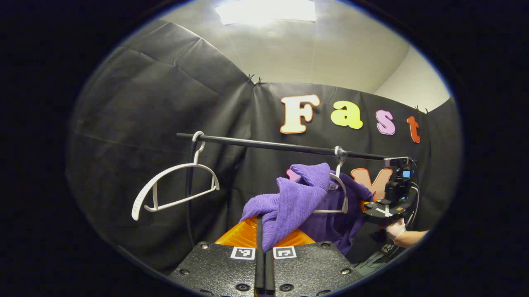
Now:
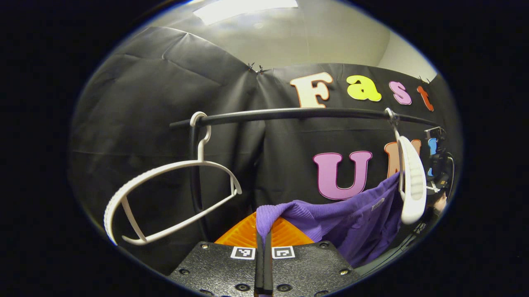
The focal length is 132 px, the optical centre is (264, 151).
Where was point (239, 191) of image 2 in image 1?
[217, 187]
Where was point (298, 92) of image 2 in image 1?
[286, 110]
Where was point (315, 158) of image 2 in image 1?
[287, 171]
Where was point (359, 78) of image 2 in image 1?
[346, 105]
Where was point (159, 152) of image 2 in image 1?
[160, 148]
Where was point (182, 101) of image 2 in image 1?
[185, 108]
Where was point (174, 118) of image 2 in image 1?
[176, 121]
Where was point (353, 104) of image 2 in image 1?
[332, 129]
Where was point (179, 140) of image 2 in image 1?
[177, 141]
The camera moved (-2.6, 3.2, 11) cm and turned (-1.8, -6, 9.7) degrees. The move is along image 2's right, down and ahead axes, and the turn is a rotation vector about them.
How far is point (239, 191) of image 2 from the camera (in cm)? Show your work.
In image 1: (217, 187)
Lens distortion: too large to triangulate
Estimated depth ≈ 34.5 cm
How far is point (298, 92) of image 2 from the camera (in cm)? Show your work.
In image 1: (286, 110)
Lens distortion: too large to triangulate
Estimated depth ≈ 70.6 cm
